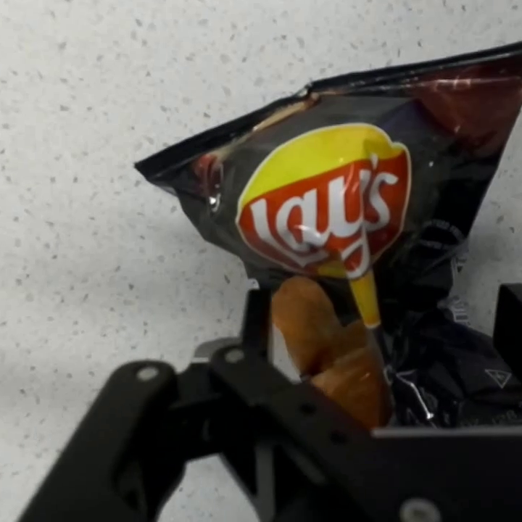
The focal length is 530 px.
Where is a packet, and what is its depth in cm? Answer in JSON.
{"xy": [330, 185], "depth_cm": 14.1}
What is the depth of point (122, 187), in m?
0.20
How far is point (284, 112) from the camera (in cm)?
16.2
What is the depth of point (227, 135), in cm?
16.9
